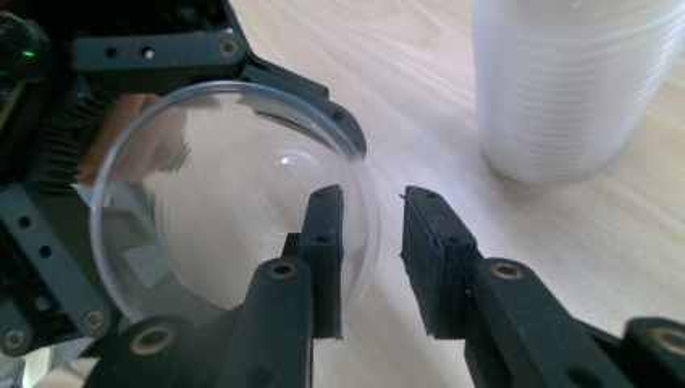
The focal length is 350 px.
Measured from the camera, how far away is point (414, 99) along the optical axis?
0.235 m

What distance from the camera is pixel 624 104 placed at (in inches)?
5.26

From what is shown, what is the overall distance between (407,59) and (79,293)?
0.235m

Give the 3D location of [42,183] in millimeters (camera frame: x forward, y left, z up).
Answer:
(99, 85, 3)

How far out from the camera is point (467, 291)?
2.98 inches

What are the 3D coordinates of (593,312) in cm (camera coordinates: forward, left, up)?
(14.7, -10.6, -5.0)

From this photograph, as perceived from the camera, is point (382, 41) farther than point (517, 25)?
Yes

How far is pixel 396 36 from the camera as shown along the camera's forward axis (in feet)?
0.884

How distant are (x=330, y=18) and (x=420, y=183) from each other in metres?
0.192

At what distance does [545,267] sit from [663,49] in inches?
3.72

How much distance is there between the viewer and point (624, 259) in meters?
0.152

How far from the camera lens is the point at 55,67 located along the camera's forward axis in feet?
0.315

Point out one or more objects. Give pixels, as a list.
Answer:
- cup (226, 212)

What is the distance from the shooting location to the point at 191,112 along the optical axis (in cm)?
11.8

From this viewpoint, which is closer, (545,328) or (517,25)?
(545,328)

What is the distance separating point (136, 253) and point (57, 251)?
0.062ft

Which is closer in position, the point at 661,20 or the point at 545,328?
the point at 545,328

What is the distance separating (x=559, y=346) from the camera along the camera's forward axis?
0.167 feet
